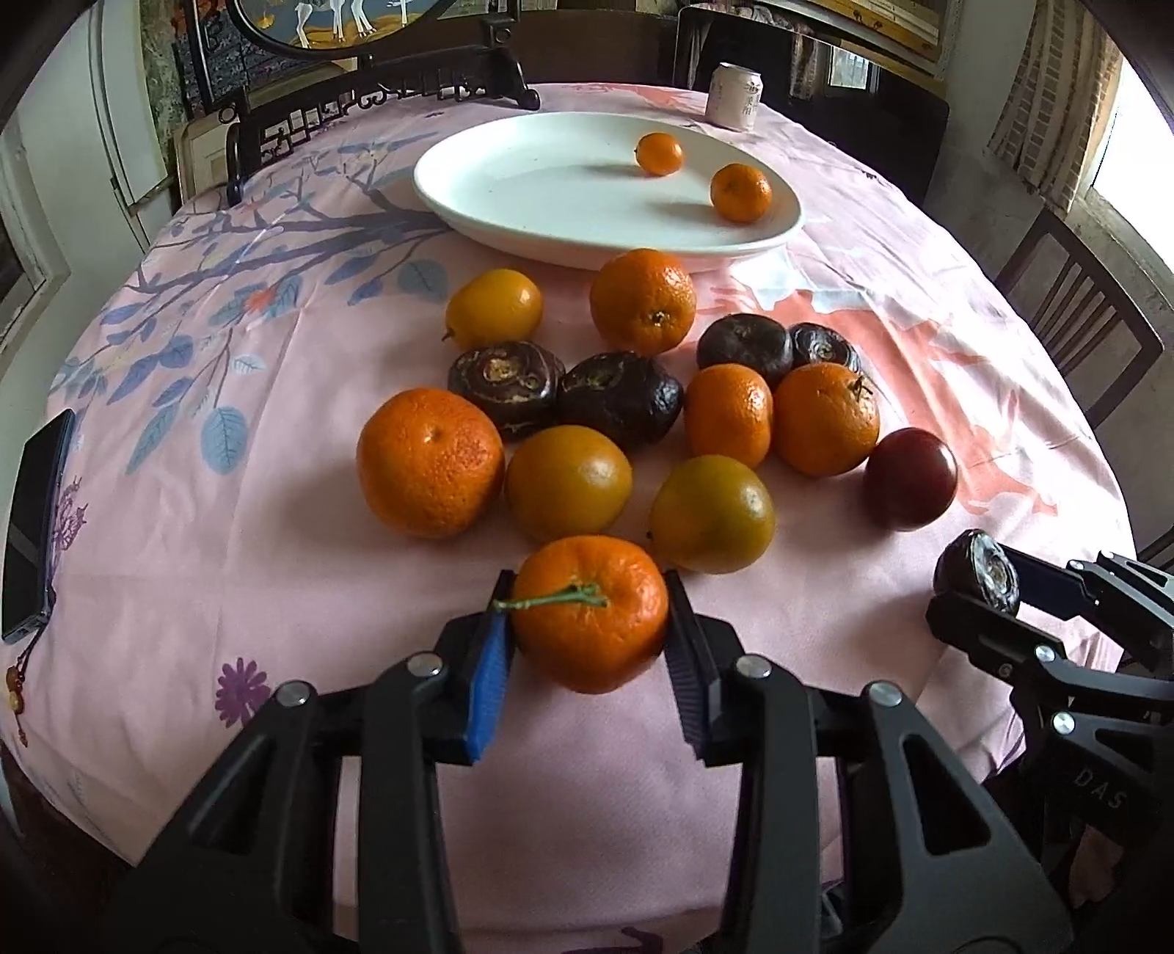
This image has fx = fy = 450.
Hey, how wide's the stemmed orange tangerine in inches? 1.4 inches
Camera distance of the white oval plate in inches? 10.4 inches
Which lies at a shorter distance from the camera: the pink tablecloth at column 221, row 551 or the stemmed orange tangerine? the stemmed orange tangerine
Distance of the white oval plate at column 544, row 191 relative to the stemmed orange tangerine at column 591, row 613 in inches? 10.9 inches
